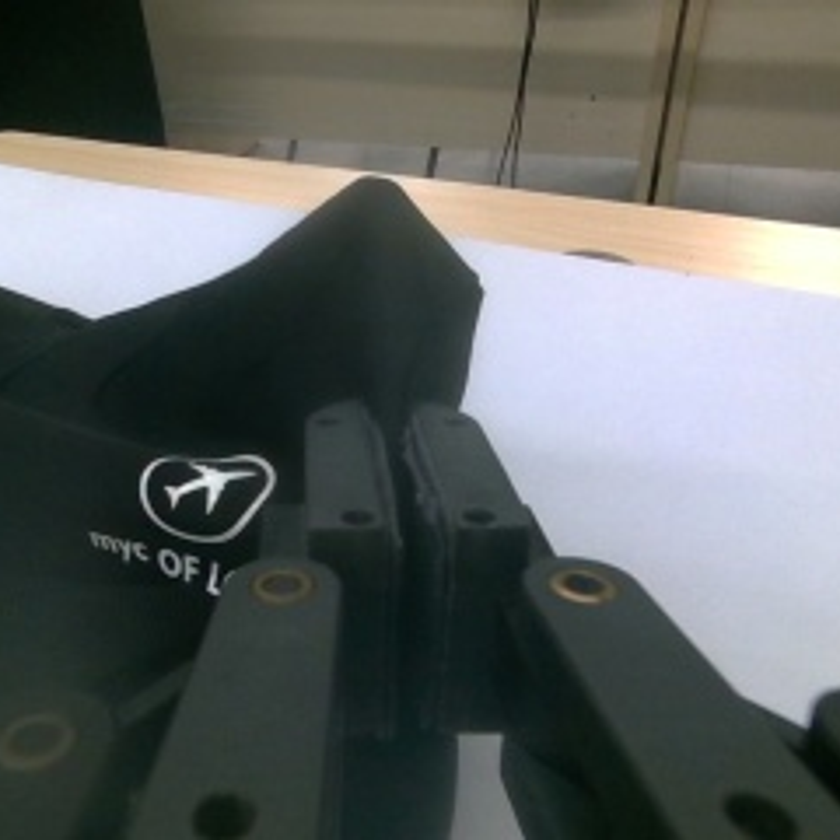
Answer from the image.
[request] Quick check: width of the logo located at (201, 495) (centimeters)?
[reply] 1.4 centimeters.
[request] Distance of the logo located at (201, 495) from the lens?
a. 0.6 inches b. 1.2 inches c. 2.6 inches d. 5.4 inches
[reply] d
